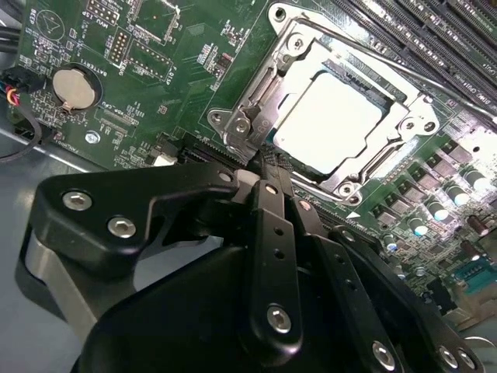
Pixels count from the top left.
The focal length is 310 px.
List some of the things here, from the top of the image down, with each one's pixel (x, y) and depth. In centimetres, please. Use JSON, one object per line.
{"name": "black memory slot", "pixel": [429, 54], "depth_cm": 13.6}
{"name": "black memory slot", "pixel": [481, 61], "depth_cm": 13.7}
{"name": "silver screw", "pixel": [92, 137], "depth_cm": 16.7}
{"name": "cylindrical capacitor", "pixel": [479, 182], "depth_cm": 16.4}
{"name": "cylindrical capacitor", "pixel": [456, 193], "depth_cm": 17.1}
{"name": "silver screw", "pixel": [74, 200], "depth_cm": 7.1}
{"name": "cylindrical capacitor", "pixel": [439, 212], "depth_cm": 17.6}
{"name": "cylindrical capacitor", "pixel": [477, 225], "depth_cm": 18.2}
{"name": "cylindrical capacitor", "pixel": [417, 226], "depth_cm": 18.4}
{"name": "silver screw", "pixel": [123, 228], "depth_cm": 7.0}
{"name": "cylindrical capacitor", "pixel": [390, 245], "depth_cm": 19.3}
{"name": "cylindrical capacitor", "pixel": [470, 252], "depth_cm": 19.3}
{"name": "silver screw", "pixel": [421, 271], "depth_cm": 21.3}
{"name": "silver screw", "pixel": [277, 318], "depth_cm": 6.3}
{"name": "silver screw", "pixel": [380, 352], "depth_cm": 6.5}
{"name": "silver screw", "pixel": [444, 353], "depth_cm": 7.7}
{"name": "silver screw", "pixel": [465, 357], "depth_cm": 7.9}

